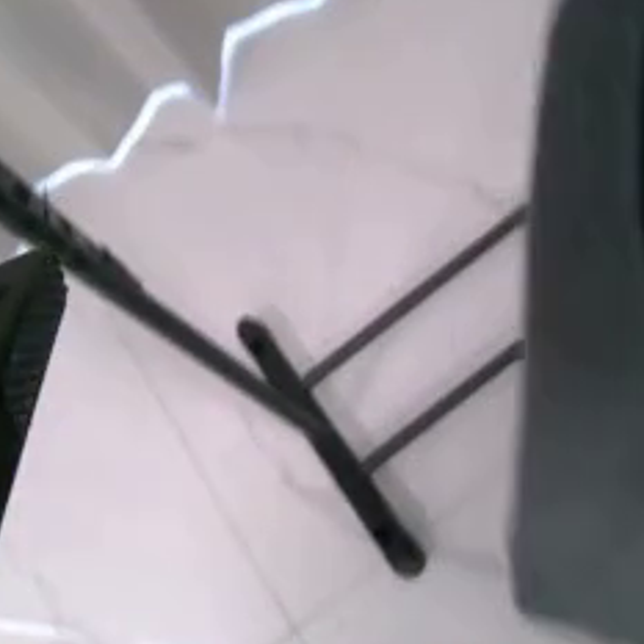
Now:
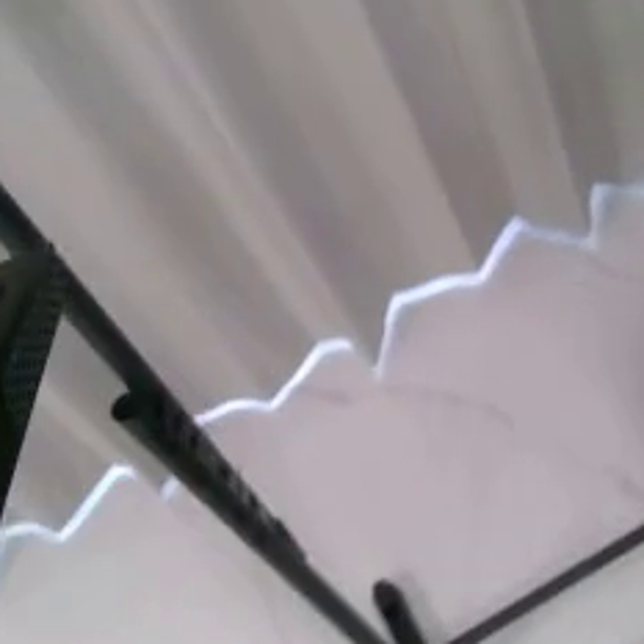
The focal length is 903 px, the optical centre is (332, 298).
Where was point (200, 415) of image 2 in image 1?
[40, 182]
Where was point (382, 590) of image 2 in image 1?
[247, 326]
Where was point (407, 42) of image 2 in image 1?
out of view
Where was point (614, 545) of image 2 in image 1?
[469, 251]
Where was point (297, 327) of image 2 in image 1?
[129, 77]
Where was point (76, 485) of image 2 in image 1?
out of view
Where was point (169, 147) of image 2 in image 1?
out of view
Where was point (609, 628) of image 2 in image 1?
[468, 328]
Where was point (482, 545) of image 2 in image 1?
[341, 270]
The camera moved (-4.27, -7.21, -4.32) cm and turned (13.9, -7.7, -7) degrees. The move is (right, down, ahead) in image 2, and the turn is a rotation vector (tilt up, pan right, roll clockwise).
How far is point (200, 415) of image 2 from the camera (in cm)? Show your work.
Same point in image 1: (40, 182)
Lens distortion: small
With the camera's turn undone = (40, 182) rotated by (-13.9, 7.7, 7) degrees = (173, 376)
Disparity in y = 376 - 415 = -39 px
Pixels from centre = 376 - 298 = 78 px
Depth = (focal length * move down - pixels from centre * move ahead) / disparity = (903 * (-7.21) - 78 * (-4.32)) / (-39) = (-6510.63 - (-336.96)) / (-39) = -6173.67 / (-39) = 158.3 cm
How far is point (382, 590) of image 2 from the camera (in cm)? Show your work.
Same point in image 1: (247, 326)
Lens distortion: small
With the camera's turn undone = (247, 326) rotated by (-13.9, 7.7, 7) degrees = (351, 547)
Disparity in y = 547 - 590 = -43 px
Pixels from centre = 547 - 298 = 249 px
Depth = (focal length * move down - pixels from centre * move ahead) / disparity = (903 * (-7.21) - 249 * (-4.32)) / (-43) = (-6510.63 - (-1075.68)) / (-43) = -5434.95 / (-43) = 126.4 cm
